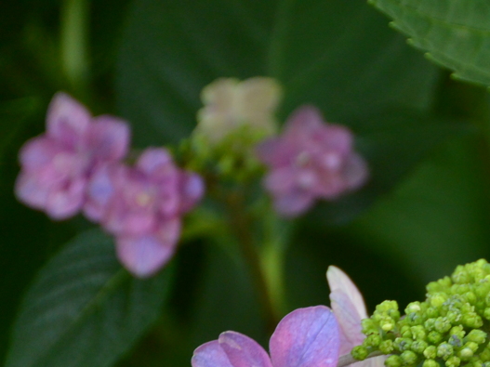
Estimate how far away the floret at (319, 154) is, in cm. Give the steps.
Edges: (264, 179), (353, 138)
Real size: about 2.7 cm
Size in pixels = sqrt((353 - 264)^2 + (179 - 138)^2) = 98 px
Focal length: about 5510 px
Distance = focal length * real size / size in pixels = 5510 * 2.7 / 98 = 151.8 cm
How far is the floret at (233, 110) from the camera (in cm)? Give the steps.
Edges: (198, 111), (275, 110)
Real size: about 2.1 cm
Size in pixels = sqrt((275 - 198)^2 + (111 - 110)^2) = 77 px
Distance = focal length * real size / size in pixels = 5510 * 2.1 / 77 = 150.3 cm
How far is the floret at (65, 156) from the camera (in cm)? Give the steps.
Edges: (112, 116), (50, 217)
Real size: about 3.2 cm
Size in pixels = sqrt((112 - 50)^2 + (217 - 116)^2) = 119 px
Distance = focal length * real size / size in pixels = 5510 * 3.2 / 119 = 148.2 cm
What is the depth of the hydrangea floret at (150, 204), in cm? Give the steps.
Edges: (198, 174), (126, 267)
Real size: about 3.2 cm
Size in pixels = sqrt((198 - 126)^2 + (267 - 174)^2) = 118 px
Distance = focal length * real size / size in pixels = 5510 * 3.2 / 118 = 149.4 cm
